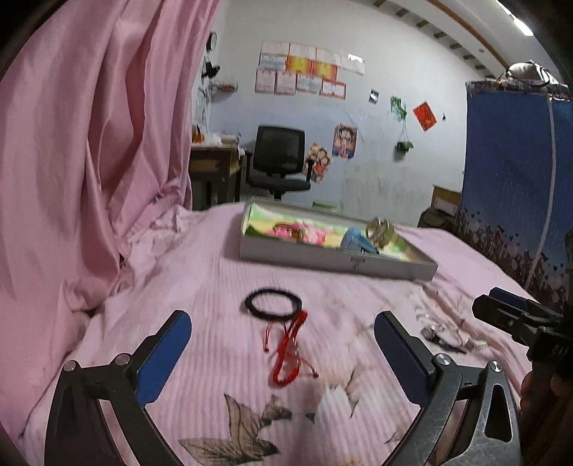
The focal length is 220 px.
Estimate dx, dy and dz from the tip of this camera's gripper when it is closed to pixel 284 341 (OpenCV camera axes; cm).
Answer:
(0.2, 3.2, 2.1)

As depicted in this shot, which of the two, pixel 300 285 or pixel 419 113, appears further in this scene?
pixel 419 113

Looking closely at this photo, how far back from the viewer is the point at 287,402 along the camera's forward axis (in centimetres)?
10.7

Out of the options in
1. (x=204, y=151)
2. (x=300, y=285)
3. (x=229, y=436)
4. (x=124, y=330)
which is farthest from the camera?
(x=204, y=151)

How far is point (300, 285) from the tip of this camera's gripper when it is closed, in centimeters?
11.6

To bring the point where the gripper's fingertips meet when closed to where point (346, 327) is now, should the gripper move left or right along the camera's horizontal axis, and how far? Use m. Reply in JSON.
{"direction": "right", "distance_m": 0.054}

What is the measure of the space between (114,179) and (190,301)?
17.13 inches

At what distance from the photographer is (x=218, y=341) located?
145 millimetres

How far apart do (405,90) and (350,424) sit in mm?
3038

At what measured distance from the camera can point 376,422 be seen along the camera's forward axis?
0.300ft

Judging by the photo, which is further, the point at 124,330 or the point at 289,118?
the point at 289,118

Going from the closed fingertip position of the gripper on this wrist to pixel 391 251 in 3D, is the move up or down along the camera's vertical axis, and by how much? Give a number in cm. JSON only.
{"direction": "up", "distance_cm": 3.1}

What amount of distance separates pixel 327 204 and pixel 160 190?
1.64 meters

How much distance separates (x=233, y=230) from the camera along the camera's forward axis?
38.6 cm

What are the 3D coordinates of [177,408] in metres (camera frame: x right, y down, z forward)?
(-0.060, 0.089, 0.090)

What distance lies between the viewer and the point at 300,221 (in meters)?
0.50

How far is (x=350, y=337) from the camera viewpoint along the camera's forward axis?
0.533 ft

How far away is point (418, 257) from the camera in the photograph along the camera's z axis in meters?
0.39

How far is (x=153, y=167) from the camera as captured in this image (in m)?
0.69

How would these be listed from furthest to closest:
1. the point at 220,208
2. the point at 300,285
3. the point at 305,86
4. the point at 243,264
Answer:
1. the point at 305,86
2. the point at 220,208
3. the point at 243,264
4. the point at 300,285

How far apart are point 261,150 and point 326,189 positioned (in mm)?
821

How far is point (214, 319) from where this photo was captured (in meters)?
0.17

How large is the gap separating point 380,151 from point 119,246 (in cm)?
252.2

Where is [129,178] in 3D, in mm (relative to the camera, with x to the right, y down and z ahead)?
(-370, -171, 418)

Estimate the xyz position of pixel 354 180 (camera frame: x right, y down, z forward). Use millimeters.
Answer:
(787, -764, 2253)

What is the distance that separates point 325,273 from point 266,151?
181.5 cm

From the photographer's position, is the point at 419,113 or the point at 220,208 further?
the point at 419,113
